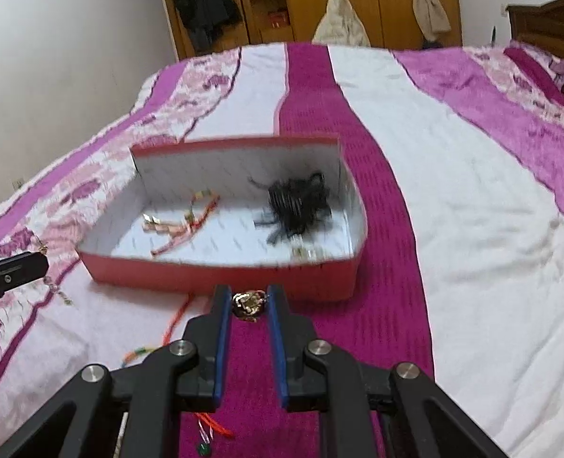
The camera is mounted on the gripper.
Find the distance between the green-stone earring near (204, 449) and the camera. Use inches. Around 5.6 in.
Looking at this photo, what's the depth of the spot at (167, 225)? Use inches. Around 13.0 in.
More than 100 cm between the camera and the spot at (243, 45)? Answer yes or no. Yes.
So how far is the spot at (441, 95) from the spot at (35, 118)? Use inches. Around 81.3 in.
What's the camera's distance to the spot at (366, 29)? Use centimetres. Around 200.0 cm.
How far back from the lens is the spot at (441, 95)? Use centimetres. Around 74.9 cm.
